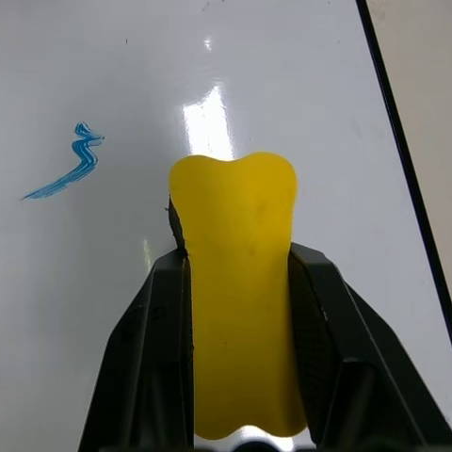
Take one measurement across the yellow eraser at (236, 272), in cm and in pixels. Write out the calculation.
Actual size: about 6.0 cm
Opposite edges: (232, 161), (243, 425)
Apparent size = sqrt((243 - 232)^2 + (425 - 161)^2) = 264 px
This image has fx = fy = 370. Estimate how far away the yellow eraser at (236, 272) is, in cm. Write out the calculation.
Depth = focal length * actual size / apparent size = 370 * 6.0 / 264 = 8.4 cm
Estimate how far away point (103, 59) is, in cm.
15.9
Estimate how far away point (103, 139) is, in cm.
15.3
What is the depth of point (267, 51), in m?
0.163
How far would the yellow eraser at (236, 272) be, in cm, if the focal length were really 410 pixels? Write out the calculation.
Depth = focal length * actual size / apparent size = 410 * 6.0 / 264 = 9.3 cm
